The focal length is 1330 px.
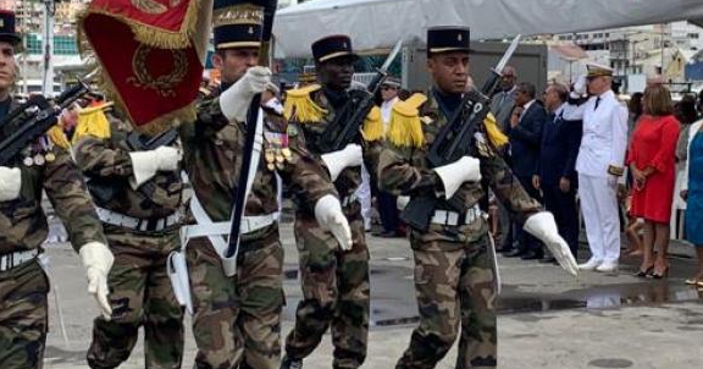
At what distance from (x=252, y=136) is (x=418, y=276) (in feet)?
3.94

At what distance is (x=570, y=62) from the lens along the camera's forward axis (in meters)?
23.9

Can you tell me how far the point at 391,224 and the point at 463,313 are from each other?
1073 centimetres

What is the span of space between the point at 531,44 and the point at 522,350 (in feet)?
50.6

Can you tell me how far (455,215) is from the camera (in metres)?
6.31

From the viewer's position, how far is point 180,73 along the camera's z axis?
5520 millimetres

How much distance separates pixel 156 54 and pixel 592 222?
8.72 metres

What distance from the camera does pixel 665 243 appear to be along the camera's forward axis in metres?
12.8

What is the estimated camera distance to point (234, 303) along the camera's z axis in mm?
5855

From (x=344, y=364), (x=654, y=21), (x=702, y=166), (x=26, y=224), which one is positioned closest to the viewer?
(x=26, y=224)

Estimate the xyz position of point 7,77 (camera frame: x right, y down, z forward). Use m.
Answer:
(-1.41, -0.44, 5.57)

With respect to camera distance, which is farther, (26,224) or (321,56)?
(321,56)

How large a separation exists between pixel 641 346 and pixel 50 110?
4990 mm

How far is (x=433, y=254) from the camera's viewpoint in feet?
20.5

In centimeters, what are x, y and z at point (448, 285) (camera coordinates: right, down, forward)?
(45, 47, 617)

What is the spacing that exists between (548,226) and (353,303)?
1458 millimetres

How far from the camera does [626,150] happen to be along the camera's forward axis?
44.5ft

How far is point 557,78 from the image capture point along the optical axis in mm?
17360

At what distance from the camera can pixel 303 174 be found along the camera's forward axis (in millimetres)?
6420

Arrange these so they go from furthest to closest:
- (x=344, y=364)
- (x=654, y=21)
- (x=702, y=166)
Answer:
(x=654, y=21), (x=702, y=166), (x=344, y=364)

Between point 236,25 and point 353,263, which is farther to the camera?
point 353,263

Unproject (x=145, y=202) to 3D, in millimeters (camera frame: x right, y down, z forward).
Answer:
(-1025, 86, 6762)

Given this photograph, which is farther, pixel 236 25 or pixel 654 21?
pixel 654 21
